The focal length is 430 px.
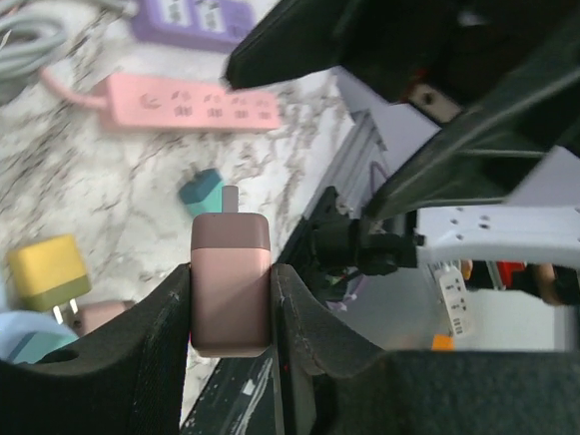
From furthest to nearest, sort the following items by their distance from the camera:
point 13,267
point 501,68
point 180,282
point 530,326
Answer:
point 530,326 → point 13,267 → point 501,68 → point 180,282

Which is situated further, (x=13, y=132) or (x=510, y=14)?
(x=13, y=132)

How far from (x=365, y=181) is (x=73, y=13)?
1.728 feet

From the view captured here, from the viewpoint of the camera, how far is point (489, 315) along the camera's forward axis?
104.68 inches

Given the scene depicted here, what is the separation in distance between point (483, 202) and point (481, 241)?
1.025ft

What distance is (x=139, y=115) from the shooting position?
0.349m

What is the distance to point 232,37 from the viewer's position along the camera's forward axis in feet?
1.502

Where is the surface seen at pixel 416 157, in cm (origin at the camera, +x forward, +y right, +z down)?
(13.9, 3.9, -1.9)

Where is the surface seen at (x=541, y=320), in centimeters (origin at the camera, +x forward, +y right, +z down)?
(251.1, 139.2, 57.5)

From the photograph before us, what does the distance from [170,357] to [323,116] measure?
617 millimetres

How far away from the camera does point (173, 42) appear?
1.362 feet

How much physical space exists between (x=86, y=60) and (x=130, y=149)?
80mm

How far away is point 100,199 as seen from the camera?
341mm

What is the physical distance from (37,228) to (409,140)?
0.652 metres

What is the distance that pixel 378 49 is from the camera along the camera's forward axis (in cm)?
20.9

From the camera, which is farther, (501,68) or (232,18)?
(232,18)

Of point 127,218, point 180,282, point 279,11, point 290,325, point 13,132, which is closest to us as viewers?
point 290,325

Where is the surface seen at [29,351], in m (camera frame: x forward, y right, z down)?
(0.240, -0.153, 0.079)

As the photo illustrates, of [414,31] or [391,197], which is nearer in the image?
[391,197]

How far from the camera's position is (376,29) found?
0.207 meters

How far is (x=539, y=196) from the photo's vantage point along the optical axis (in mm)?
731

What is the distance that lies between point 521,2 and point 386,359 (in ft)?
0.594

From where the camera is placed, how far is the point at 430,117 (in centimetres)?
21.2
